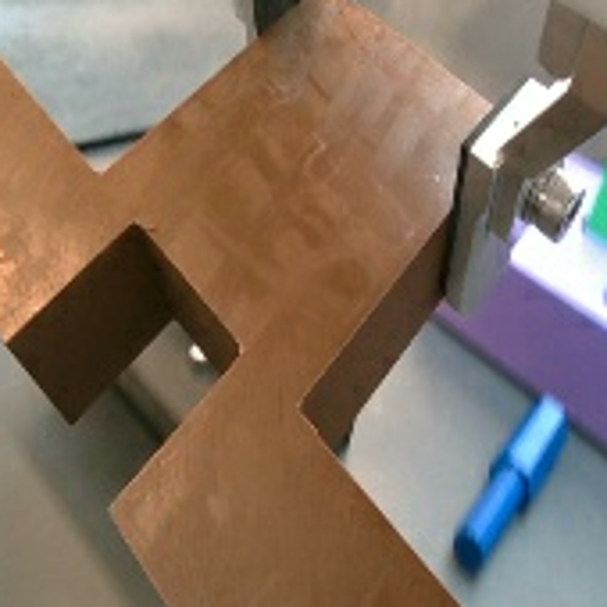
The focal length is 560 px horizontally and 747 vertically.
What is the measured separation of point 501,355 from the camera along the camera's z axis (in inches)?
13.16

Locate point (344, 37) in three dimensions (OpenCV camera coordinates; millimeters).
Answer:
(11, -54, 149)

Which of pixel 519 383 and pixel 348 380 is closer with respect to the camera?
pixel 348 380

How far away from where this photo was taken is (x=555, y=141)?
0.336 feet

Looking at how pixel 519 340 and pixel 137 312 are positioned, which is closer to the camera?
pixel 137 312

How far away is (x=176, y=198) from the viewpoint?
0.128 m

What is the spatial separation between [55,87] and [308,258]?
0.350 metres

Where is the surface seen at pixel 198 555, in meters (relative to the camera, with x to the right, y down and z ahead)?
(-0.017, 0.032, 0.094)

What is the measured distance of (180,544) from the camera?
0.312ft

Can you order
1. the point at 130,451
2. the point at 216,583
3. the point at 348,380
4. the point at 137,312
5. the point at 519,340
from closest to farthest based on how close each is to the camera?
1. the point at 216,583
2. the point at 348,380
3. the point at 137,312
4. the point at 130,451
5. the point at 519,340

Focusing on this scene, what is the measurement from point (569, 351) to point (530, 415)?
4.5 centimetres

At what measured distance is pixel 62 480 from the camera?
22.8cm

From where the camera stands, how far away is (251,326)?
0.370ft

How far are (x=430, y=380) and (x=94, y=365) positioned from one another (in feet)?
0.728

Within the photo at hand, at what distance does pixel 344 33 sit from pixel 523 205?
0.062 m

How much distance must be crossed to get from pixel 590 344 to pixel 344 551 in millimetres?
256

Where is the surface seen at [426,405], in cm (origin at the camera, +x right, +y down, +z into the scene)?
(6.8, 4.2, 30.5)

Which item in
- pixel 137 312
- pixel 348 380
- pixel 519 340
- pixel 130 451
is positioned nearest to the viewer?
pixel 348 380

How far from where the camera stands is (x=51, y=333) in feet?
0.405

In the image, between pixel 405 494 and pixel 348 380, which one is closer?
pixel 348 380

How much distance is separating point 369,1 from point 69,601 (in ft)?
2.037

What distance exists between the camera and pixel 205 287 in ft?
0.385

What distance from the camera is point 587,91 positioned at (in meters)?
0.093
